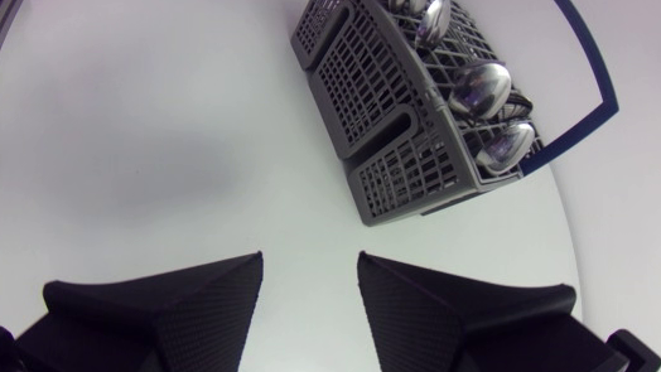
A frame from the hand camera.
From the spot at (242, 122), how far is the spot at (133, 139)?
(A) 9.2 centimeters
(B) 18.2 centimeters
A
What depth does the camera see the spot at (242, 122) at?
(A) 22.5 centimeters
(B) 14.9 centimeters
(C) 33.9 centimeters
A
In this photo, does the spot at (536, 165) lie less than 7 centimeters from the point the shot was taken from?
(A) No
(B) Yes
A
